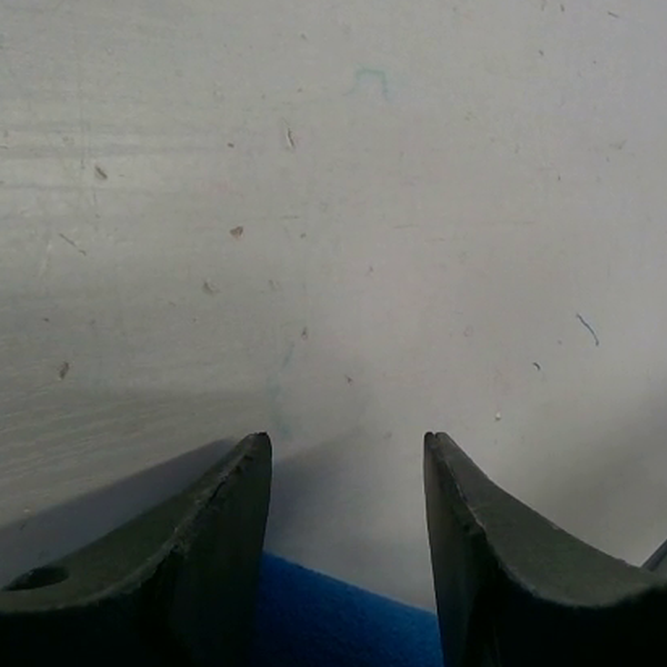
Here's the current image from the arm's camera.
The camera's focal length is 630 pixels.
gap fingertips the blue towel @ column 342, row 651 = 4.7 cm
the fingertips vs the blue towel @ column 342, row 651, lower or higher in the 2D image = higher
